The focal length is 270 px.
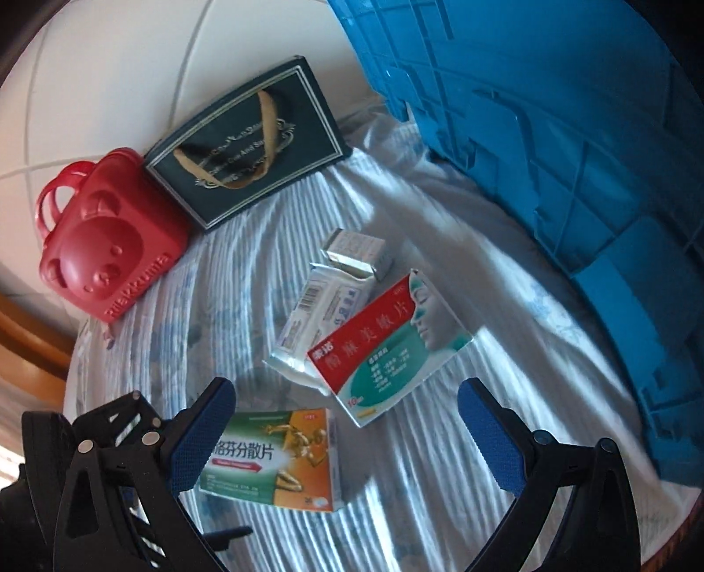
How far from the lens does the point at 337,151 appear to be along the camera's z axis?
1.191 ft

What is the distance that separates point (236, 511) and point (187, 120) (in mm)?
478

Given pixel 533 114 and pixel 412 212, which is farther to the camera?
pixel 412 212

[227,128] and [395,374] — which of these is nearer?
[395,374]

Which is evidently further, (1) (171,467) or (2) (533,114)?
(2) (533,114)

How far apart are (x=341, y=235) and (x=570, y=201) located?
203 millimetres

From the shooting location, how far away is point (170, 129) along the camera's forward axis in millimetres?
396

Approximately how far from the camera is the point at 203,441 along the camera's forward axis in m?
0.078

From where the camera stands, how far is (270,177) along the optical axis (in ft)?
1.206

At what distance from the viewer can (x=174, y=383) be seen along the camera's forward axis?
0.290 meters

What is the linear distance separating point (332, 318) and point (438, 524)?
191mm

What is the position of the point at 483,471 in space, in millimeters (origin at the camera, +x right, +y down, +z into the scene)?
(99, 123, 149)

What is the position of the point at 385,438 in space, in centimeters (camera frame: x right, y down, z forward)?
(3.0, 10.5, 18.8)

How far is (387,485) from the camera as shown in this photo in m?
0.169

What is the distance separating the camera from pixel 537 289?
0.179 m

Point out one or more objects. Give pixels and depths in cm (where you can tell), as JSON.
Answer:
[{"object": "dark green gift bag", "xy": [250, 141], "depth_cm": 31.2}, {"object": "blue plastic crate", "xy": [572, 154]}, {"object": "white carton", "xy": [355, 250], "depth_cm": 24.5}, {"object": "green box", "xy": [281, 458], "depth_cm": 18.7}, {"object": "red bear-shaped basket", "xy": [105, 247]}]

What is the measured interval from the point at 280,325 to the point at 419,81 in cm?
26.1

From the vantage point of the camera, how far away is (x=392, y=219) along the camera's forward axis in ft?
0.914
